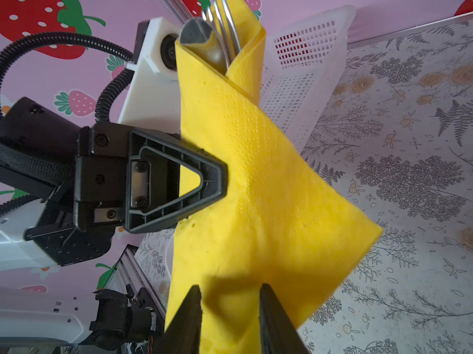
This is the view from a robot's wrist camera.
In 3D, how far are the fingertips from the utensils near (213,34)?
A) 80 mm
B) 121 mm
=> B) 121 mm
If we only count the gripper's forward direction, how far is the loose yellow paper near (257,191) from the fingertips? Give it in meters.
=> 0.016 m
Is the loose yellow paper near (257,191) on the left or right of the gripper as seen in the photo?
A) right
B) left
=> A) right
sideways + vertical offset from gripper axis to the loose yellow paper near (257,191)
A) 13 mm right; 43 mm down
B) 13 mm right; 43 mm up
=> B) 13 mm right; 43 mm up
